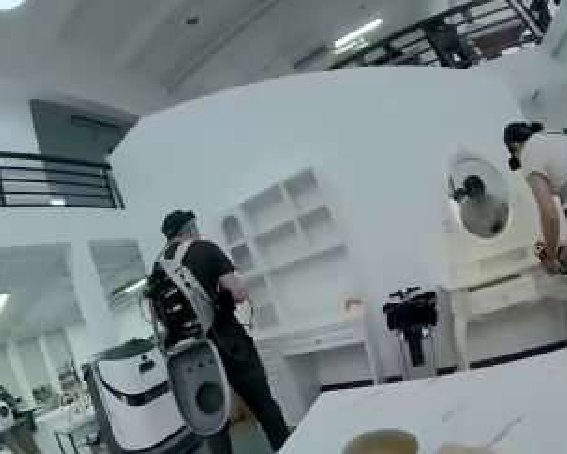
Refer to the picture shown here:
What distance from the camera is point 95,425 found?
173.9 cm

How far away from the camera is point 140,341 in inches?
73.72

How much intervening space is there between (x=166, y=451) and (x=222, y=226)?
6.580ft

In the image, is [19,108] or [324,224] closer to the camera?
[324,224]

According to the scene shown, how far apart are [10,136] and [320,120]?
341.4 cm

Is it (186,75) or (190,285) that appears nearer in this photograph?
(190,285)

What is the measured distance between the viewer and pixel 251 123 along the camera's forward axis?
2.784m

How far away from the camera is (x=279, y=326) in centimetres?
227.8

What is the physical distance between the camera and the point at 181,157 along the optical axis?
3.040 meters

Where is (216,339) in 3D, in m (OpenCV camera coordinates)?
(-0.306, 0.538, 1.274)

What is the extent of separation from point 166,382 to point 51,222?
2.096 metres

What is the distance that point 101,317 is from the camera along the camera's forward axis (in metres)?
2.327

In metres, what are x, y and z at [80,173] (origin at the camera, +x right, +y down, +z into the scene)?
(-2.475, -0.871, 3.128)

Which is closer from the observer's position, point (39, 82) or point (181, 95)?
point (39, 82)

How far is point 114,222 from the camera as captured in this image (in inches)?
121.46

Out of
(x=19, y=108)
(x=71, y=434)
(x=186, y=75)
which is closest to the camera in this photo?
(x=71, y=434)

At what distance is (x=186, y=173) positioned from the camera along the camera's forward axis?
117.70 inches

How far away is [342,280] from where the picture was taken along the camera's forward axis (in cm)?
236.5

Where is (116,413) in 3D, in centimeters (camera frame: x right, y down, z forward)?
(-116.0, 132.5, 146.6)

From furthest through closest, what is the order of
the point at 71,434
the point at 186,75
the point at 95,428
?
1. the point at 186,75
2. the point at 95,428
3. the point at 71,434

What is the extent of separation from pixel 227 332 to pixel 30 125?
3.811 meters

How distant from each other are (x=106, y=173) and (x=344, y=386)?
3.895m

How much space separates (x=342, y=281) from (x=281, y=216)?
2.421 ft
